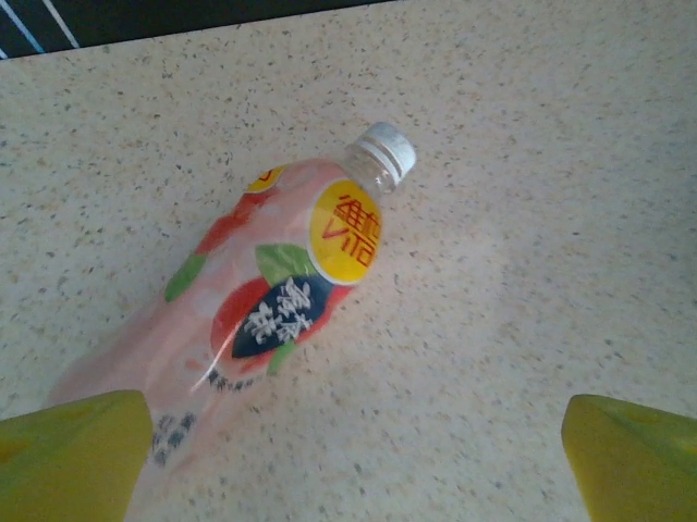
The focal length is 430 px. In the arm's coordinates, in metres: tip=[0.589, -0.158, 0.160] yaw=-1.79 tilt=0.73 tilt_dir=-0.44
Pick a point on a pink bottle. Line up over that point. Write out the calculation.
Pink bottle: at (272, 294)
Going straight down, the gripper lands at: (305, 385)
Error right in the picture ≈ -0.020 m
Error up in the picture ≈ 0.039 m
Picture right, in the arm's axes = (cos(yaw), sin(yaw)) = (cos(-1.79), sin(-1.79)) = (-0.217, -0.976)
Picture up, in the arm's axes = (-sin(yaw), cos(yaw)) = (0.976, -0.217)
Move = error right × picture right + error up × picture up = -0.020 × (-0.217, -0.976) + 0.039 × (0.976, -0.217) = (0.042, 0.011) m
New position = tip + move = (0.589, -0.158) + (0.042, 0.011) = (0.631, -0.147) m
Distance to move = √(0.042² + 0.011²) = 0.043 m
Lined up already (within 0.02 m)? 0.043 ≥ 0.02, so no
